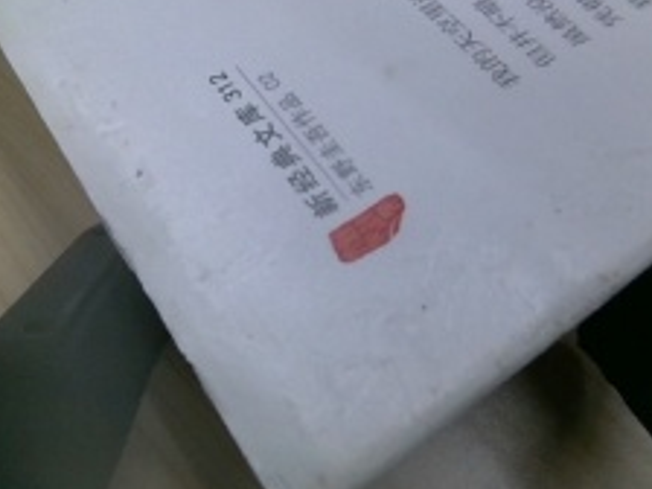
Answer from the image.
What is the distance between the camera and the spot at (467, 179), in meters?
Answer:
0.080 m.
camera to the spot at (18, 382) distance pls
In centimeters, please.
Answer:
6.4 cm.
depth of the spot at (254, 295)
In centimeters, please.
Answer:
6.6 cm.
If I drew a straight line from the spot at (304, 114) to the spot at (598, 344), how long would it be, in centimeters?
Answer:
6.3 cm.
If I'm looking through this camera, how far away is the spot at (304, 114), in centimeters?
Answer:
7.3 cm.
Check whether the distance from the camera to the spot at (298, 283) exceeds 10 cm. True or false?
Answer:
False.
